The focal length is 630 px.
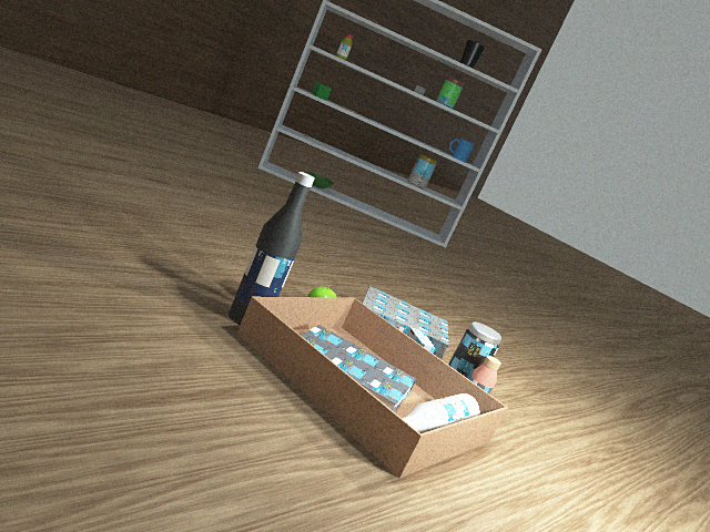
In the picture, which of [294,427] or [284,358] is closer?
[294,427]

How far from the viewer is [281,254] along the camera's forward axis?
1127 millimetres

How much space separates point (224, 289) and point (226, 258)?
0.196 m

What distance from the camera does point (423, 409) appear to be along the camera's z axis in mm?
1018

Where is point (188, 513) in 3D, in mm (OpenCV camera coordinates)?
(-178, 265, 670)

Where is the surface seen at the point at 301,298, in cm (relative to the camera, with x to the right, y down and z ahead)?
(-10.4, 6.3, 120.7)

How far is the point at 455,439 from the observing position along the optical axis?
39.39 inches

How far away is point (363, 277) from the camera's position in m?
1.810

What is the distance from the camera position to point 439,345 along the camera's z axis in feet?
4.487

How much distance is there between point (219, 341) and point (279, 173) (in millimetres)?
1758

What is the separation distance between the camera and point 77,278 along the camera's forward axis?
1.064 metres

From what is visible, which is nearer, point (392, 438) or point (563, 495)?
point (392, 438)

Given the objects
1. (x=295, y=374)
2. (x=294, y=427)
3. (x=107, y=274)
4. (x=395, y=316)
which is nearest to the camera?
(x=294, y=427)

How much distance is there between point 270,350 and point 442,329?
19.99 inches

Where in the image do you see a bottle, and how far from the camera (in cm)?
(273, 251), 112.3 cm

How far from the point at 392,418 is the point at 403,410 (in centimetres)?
19.6

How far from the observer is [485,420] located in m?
1.065

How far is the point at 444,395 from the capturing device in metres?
1.201
